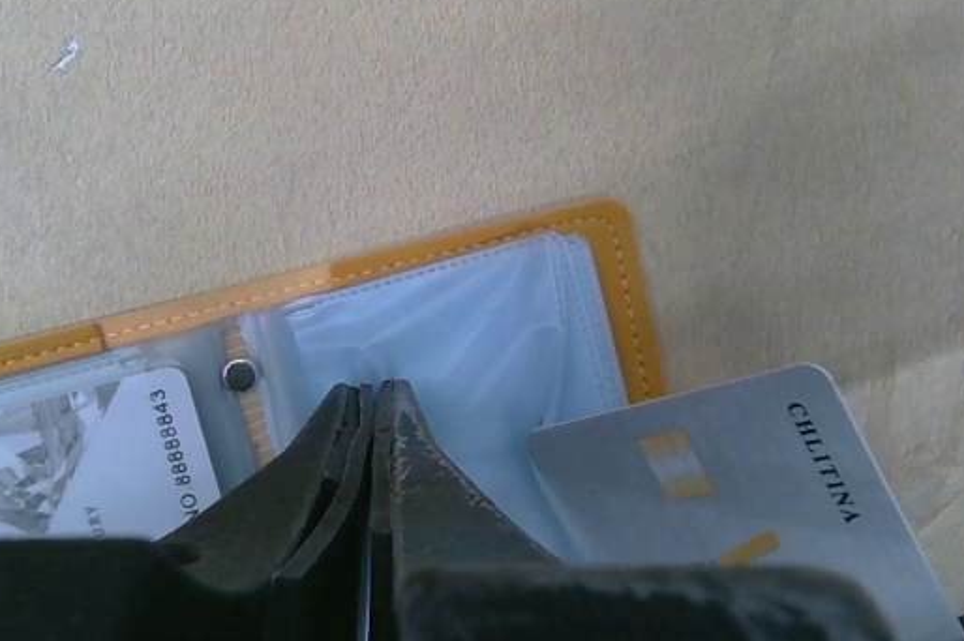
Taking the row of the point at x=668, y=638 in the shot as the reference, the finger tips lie above it.
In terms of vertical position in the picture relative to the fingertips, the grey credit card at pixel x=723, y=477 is further down.
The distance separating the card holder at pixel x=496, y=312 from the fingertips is 2.9 centimeters.
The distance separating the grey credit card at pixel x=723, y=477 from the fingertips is 6.1 centimeters.
